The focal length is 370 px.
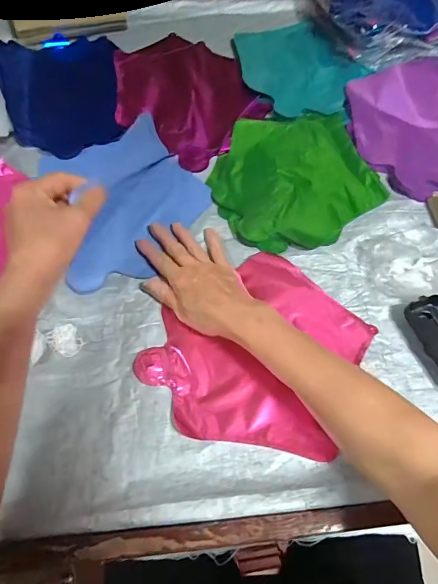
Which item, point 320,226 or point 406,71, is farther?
point 406,71

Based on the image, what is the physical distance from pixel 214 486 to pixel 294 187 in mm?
389

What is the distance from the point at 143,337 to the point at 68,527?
0.190 meters

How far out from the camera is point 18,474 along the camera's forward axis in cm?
35.0

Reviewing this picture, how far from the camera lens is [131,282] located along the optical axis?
45.0 cm

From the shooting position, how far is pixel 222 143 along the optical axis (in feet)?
1.828

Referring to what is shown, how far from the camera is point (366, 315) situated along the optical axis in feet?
1.469

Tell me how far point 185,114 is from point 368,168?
0.287m

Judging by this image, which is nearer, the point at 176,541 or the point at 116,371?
the point at 176,541

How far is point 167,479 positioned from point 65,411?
12.5cm

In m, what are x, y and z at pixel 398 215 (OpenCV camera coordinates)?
(0.248, -0.106, 0.510)

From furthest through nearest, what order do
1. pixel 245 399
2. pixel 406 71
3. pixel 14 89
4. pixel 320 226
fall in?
1. pixel 406 71
2. pixel 14 89
3. pixel 320 226
4. pixel 245 399

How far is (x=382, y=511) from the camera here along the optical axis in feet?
1.111

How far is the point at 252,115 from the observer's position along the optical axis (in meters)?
0.585

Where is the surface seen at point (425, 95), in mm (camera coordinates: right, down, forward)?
(329, -314, 590)

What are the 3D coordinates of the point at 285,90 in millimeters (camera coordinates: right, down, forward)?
(109, -330, 604)

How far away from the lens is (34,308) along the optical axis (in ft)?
1.030

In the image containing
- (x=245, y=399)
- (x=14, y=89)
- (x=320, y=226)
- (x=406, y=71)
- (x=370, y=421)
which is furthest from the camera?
(x=406, y=71)

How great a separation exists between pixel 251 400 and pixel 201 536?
5.17 inches

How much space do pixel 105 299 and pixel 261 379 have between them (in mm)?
203

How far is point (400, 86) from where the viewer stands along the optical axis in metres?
0.600

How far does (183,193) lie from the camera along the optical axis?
0.511 m

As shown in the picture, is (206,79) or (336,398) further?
(206,79)
